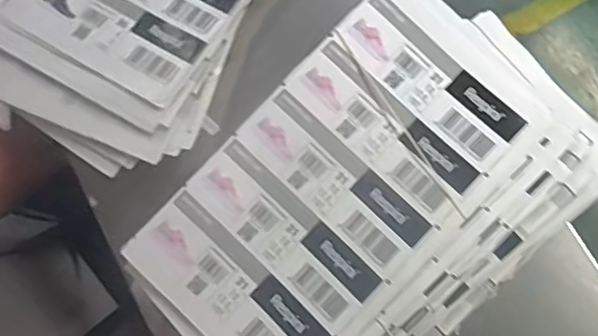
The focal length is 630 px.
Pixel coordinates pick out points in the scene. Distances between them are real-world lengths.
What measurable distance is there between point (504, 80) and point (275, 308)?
199 mm

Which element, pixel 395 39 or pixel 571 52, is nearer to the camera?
pixel 395 39

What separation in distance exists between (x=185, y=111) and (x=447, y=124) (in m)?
0.177

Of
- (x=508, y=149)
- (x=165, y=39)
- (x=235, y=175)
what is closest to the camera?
(x=508, y=149)

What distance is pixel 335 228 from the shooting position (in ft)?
1.254

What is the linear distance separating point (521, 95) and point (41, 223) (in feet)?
2.698

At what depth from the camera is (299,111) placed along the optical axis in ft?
1.300

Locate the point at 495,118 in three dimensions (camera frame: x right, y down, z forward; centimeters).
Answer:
(12.0, -3.1, 37.0)

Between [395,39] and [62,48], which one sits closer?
[395,39]

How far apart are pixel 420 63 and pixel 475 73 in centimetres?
3.6

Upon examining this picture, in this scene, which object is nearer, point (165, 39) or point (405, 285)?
point (405, 285)

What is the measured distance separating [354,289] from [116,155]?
0.626ft

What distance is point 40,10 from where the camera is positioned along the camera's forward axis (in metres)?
0.478

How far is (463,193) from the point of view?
1.195 ft

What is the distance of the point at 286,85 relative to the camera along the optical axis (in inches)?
15.73

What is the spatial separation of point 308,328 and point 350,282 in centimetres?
3.6

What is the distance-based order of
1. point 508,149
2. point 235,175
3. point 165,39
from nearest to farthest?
point 508,149 < point 235,175 < point 165,39

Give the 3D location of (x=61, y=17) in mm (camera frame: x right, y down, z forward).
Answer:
(-159, -103, 472)

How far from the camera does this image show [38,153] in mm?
653

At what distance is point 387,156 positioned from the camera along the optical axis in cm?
38.3

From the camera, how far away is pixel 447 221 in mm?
364

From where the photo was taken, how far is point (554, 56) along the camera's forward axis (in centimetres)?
43.4

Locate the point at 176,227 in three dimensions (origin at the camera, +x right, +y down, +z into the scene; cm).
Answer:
(-7.1, 3.6, 40.3)
